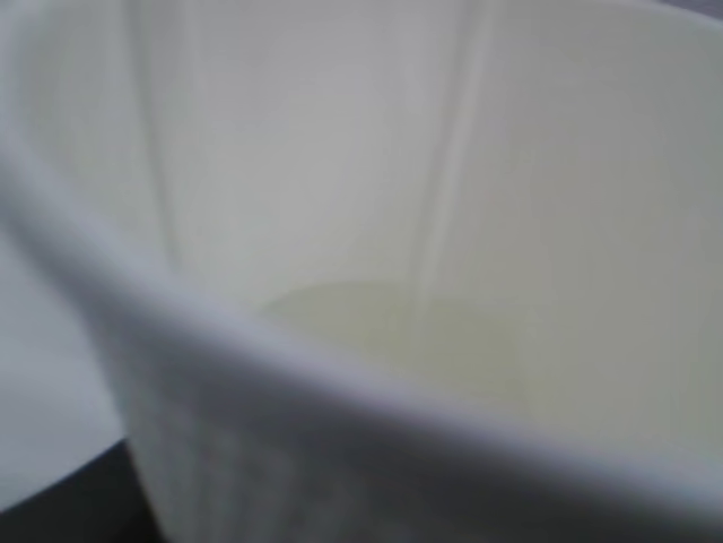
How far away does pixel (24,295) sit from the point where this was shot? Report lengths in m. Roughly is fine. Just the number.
0.27
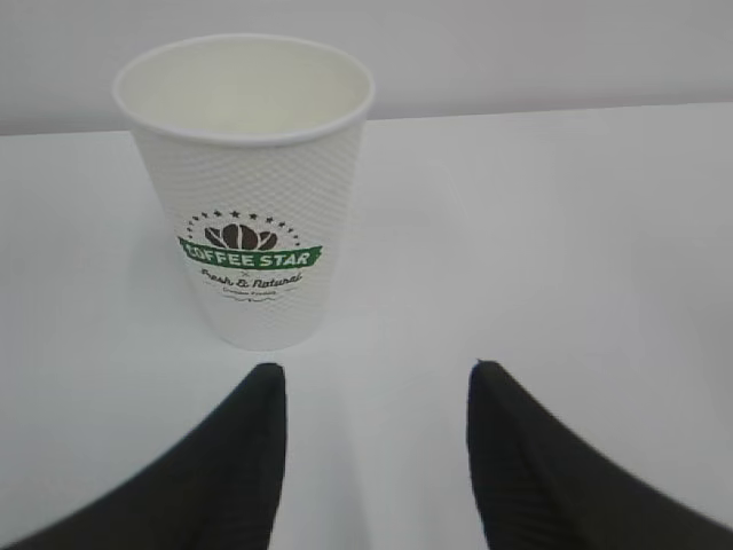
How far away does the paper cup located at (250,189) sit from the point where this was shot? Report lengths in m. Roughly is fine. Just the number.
0.19
